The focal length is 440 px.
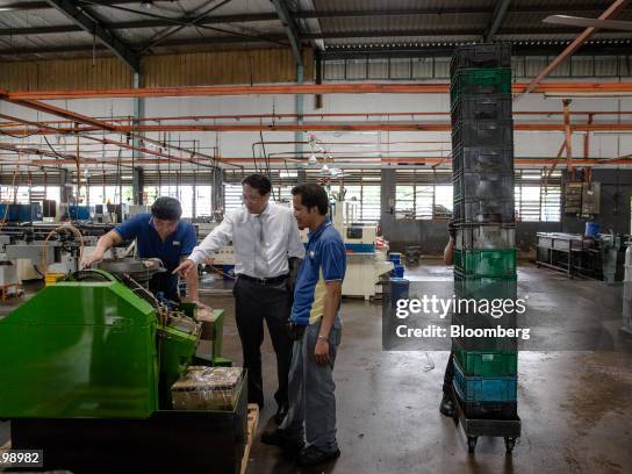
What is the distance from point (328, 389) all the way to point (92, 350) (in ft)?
3.93

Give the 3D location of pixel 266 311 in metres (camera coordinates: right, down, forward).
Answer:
(-0.31, 0.46, 2.71)

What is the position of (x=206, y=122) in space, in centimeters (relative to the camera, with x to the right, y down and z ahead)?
(-309, -322, 1235)

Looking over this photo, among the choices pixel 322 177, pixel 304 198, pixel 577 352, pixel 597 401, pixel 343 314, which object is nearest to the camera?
pixel 304 198

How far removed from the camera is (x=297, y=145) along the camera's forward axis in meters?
11.7

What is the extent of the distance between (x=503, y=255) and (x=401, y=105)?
10.2m

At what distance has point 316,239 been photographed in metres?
2.28

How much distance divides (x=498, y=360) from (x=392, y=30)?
9655mm

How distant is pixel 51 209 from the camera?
7.35m

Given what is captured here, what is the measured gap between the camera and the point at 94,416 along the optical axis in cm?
158

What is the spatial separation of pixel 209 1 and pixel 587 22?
8.61m

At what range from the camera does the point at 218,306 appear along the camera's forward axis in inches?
253

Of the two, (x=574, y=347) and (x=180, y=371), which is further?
(x=574, y=347)

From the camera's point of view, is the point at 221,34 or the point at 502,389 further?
the point at 221,34

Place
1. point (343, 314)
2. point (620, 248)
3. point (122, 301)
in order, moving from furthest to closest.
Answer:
point (620, 248) → point (343, 314) → point (122, 301)

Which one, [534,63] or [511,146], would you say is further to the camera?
[534,63]

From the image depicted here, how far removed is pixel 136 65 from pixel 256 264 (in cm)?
1104

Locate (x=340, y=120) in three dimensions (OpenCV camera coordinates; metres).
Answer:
(0.67, -3.14, 11.78)

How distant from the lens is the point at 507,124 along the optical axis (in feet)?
8.09

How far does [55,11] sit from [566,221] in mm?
13947

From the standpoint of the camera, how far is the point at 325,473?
2.29 m

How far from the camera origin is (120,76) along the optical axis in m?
12.0

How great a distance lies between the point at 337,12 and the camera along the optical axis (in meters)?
9.52
